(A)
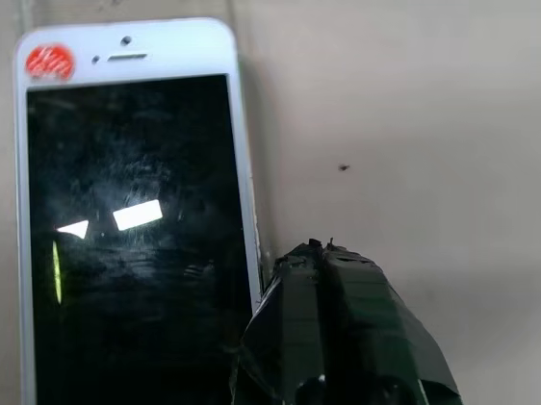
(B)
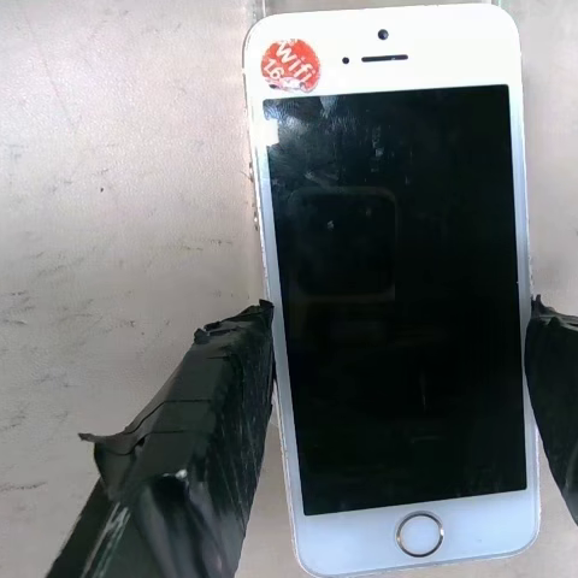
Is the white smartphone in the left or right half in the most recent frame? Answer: right
